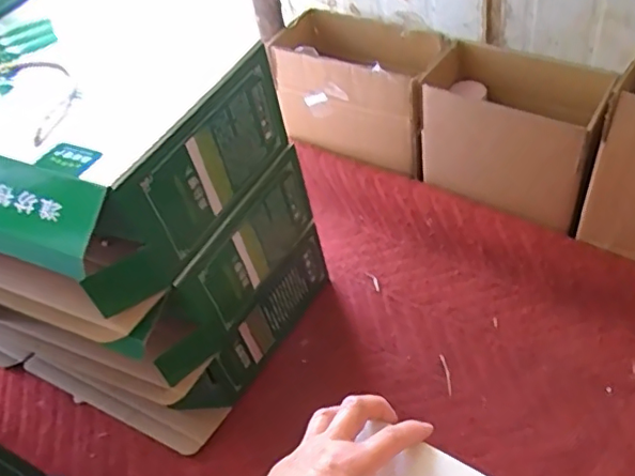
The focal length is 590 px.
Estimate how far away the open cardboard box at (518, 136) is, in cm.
94.5
